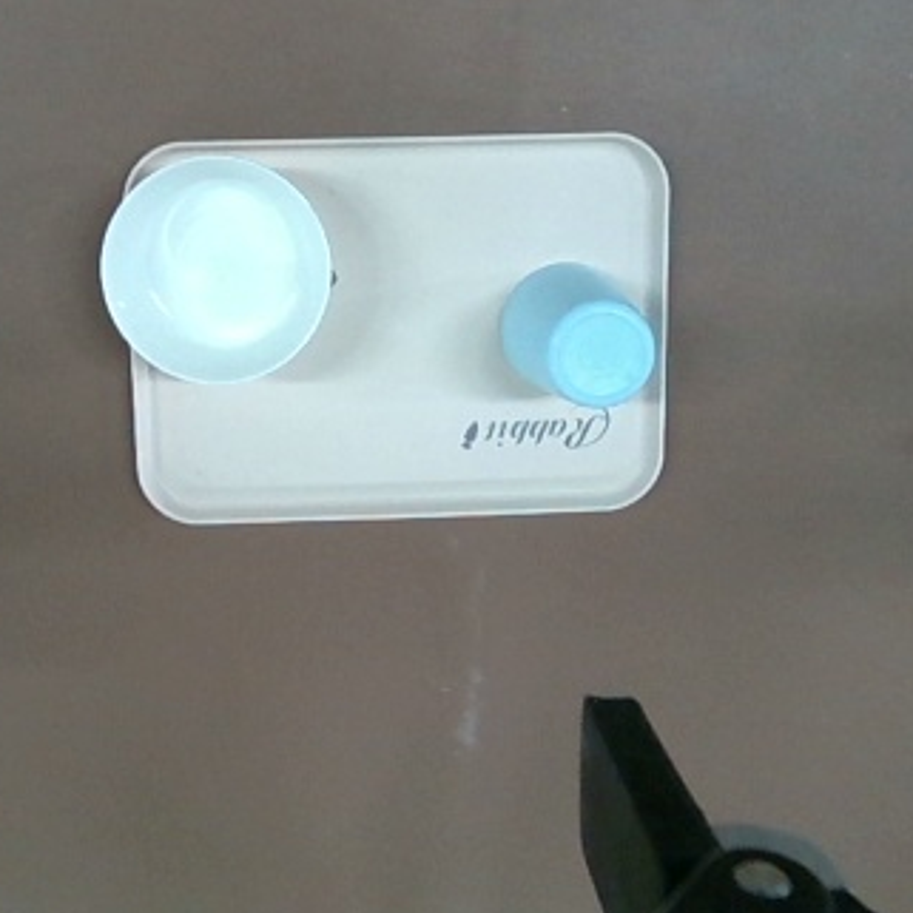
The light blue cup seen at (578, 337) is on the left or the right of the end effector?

right

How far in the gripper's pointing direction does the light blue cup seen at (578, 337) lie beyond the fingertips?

15.3 inches

